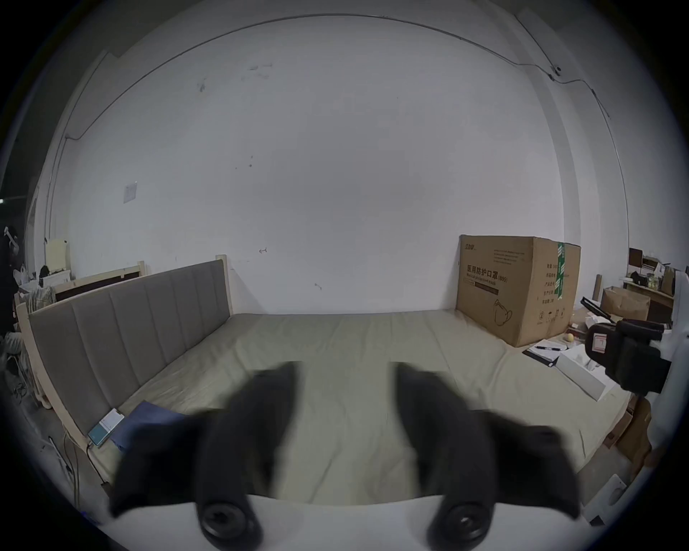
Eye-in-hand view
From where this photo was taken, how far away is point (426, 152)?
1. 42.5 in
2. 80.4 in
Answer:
1
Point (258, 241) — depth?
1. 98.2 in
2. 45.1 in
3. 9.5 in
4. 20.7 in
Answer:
2
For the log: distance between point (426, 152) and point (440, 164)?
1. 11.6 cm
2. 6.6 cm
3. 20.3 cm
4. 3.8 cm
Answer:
1
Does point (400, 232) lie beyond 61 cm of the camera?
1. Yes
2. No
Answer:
1
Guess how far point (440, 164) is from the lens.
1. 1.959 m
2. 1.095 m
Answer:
2
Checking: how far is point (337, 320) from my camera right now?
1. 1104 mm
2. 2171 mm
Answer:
1
